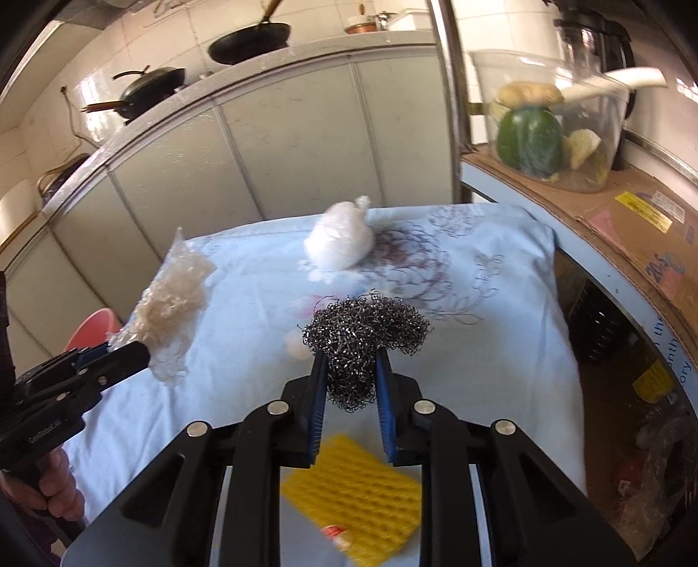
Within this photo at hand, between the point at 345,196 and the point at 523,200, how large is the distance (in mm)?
654

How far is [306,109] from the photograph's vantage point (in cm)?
62.5

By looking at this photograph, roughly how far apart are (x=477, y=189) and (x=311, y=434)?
386 millimetres

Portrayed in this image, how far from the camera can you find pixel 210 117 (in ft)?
1.802

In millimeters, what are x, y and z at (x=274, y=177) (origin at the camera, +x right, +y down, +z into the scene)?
(-227, -328, 729)

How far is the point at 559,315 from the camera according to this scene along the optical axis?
0.162m

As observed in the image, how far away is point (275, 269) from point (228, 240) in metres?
0.115

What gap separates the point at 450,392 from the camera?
160 millimetres

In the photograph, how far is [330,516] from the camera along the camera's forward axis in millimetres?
107

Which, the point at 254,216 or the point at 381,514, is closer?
the point at 381,514

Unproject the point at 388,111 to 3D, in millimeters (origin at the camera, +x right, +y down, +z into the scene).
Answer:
(117, -540, 686)

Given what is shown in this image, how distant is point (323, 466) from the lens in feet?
0.428

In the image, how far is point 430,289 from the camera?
22.7cm

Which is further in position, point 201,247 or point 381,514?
point 201,247

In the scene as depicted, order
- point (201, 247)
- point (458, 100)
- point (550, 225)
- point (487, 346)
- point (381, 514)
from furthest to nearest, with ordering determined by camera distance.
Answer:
point (201, 247) → point (458, 100) → point (550, 225) → point (487, 346) → point (381, 514)

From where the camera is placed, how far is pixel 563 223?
0.206 meters

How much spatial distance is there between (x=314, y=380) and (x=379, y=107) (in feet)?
2.689
